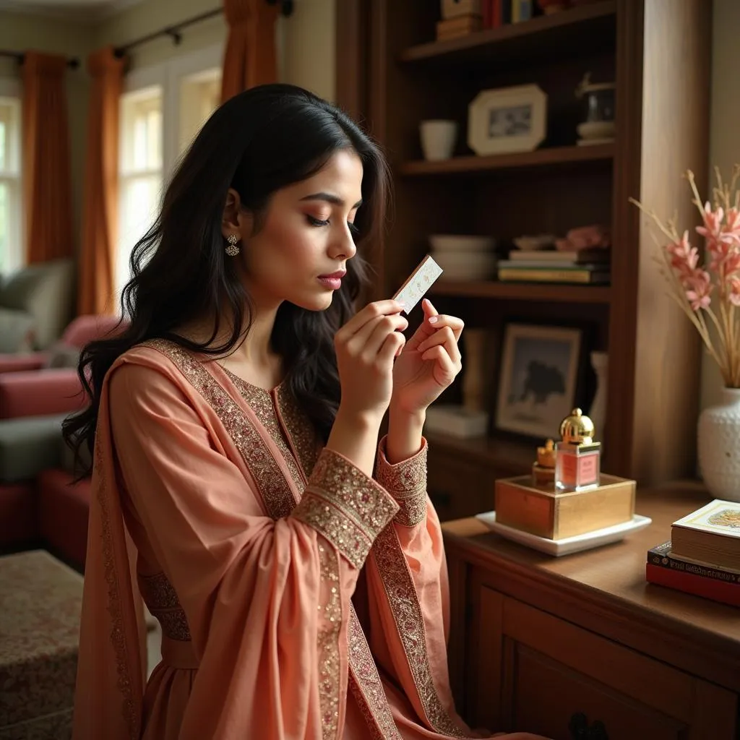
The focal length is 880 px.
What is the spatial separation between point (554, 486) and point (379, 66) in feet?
4.83

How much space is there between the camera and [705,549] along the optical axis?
4.13ft

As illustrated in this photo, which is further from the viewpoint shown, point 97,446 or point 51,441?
point 51,441

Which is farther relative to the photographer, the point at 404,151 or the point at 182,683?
the point at 404,151

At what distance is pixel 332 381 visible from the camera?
1516 millimetres

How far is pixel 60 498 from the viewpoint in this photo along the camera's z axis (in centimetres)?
339

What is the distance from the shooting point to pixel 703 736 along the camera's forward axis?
1176 mm

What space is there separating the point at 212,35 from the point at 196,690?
12.5 feet

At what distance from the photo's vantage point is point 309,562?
109 centimetres

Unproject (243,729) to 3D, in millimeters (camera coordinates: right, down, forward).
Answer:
(-152, 434, 1058)

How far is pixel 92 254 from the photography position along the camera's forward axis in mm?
5457

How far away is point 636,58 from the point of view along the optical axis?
179 cm

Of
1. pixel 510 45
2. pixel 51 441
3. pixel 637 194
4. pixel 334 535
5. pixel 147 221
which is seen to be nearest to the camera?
pixel 334 535

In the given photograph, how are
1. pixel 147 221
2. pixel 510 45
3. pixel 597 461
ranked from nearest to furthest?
pixel 597 461
pixel 510 45
pixel 147 221

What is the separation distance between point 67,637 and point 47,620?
4.1 inches

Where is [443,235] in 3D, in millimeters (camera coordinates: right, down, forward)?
(214, -391, 2551)

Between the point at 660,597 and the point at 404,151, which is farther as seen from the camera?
the point at 404,151

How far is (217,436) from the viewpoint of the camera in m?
1.21

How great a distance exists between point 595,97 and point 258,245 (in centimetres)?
118

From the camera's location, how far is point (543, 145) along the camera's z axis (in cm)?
247

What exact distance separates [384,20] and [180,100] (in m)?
2.45

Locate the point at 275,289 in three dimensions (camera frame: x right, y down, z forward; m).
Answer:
(-0.14, -0.12, 1.30)

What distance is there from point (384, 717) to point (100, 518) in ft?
1.63
